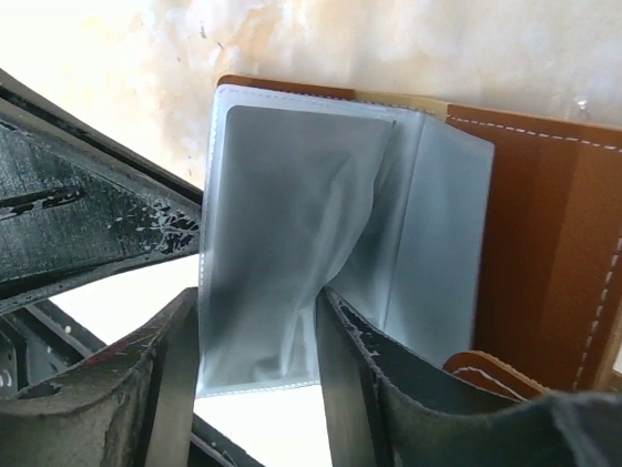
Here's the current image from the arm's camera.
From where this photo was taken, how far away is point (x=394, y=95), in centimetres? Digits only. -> 14.9
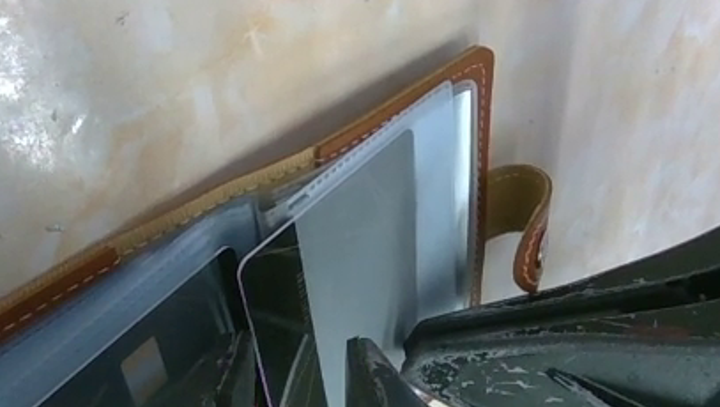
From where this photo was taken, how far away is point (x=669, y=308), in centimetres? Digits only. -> 17.5
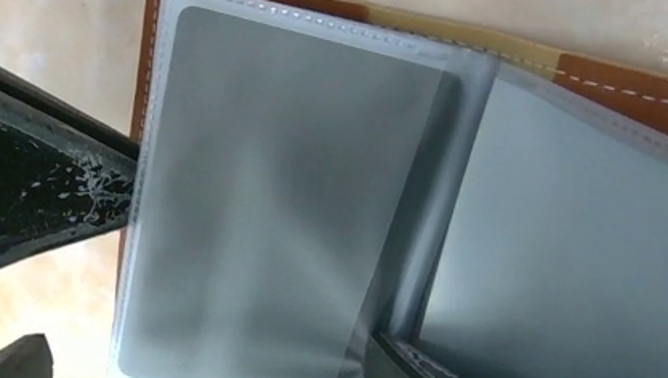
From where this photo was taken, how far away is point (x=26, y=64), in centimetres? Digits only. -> 20.8
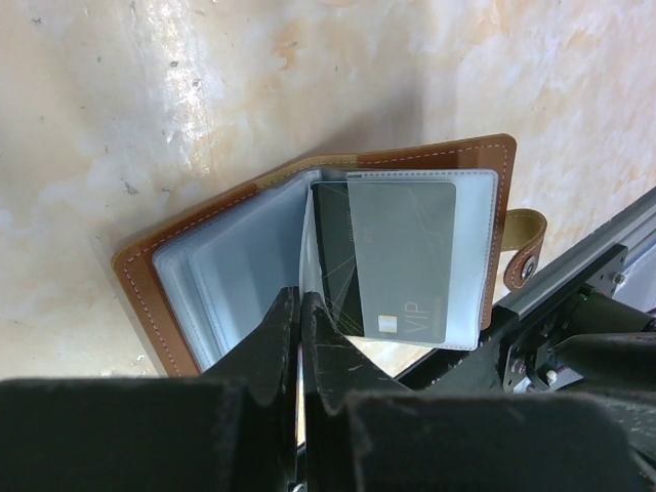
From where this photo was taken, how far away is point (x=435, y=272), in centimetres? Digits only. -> 18.2
